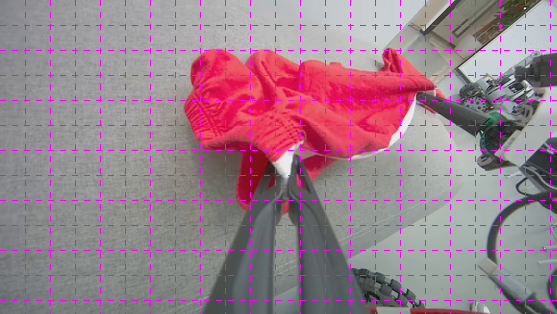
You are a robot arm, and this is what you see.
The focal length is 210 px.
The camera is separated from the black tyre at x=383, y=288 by 17.0 inches.
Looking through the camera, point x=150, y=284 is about 5.8 inches away.
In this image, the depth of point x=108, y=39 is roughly 8.2 inches.
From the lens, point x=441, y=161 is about 18.2 inches away.
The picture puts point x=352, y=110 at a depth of 10.3 inches.
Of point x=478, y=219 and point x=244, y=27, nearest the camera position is point x=244, y=27.
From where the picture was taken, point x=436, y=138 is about 20.0 inches away.
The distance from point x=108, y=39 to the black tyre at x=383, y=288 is 23.7 inches.
